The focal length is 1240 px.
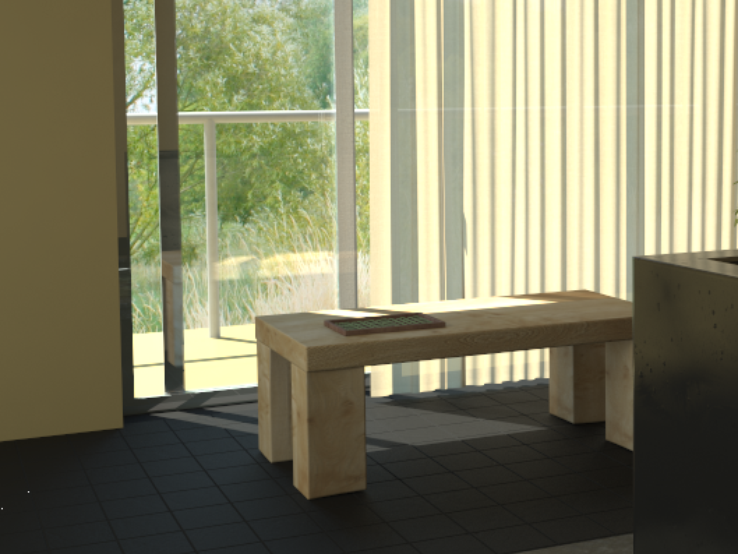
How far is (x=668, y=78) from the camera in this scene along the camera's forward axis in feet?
14.9

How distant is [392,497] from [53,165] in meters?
1.50

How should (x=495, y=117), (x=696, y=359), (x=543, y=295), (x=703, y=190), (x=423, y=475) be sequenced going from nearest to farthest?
(x=696, y=359)
(x=423, y=475)
(x=543, y=295)
(x=495, y=117)
(x=703, y=190)

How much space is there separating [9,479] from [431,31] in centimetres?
196

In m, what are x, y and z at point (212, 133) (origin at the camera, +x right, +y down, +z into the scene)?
(-0.53, -0.49, 4.19)

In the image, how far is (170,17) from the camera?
4.09 m

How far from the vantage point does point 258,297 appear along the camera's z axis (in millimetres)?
4319

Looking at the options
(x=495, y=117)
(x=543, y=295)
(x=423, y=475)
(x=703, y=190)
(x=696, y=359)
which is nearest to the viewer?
(x=696, y=359)

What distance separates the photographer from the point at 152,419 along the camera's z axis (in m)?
4.15

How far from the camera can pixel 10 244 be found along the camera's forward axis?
3.85 metres

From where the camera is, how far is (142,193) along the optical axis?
4139 millimetres

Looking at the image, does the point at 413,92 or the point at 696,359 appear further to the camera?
the point at 413,92

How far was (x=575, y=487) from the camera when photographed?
331 centimetres

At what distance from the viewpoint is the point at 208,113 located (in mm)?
4175

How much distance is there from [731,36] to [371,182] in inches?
61.5

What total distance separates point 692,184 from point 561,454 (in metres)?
1.48

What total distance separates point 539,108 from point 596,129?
0.24 m

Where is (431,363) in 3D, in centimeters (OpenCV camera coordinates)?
(22, 30, 434)

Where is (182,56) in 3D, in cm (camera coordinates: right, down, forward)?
(-62, -74, 412)

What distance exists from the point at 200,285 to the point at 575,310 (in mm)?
1319

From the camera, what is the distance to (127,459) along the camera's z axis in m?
3.69

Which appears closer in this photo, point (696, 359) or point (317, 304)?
point (696, 359)

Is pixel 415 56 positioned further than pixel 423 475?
Yes
